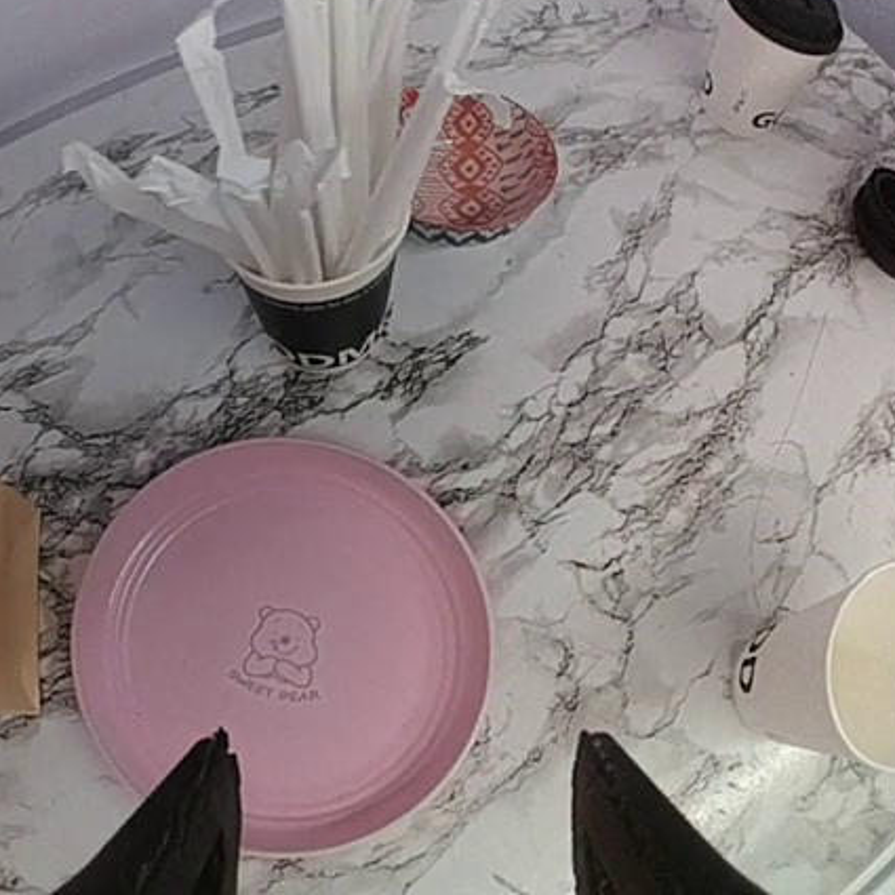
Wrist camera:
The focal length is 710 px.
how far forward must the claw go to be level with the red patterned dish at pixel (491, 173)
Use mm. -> 390 millimetres.
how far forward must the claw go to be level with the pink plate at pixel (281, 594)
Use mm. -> 203 millimetres.
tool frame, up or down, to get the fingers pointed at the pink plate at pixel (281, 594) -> Down.
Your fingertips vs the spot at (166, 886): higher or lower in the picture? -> Higher.
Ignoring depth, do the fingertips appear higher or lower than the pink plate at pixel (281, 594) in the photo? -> Lower.
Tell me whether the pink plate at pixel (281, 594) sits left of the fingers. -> Yes.
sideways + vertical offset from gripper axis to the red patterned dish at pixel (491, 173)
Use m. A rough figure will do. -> 0.06 metres right, 0.04 metres up.
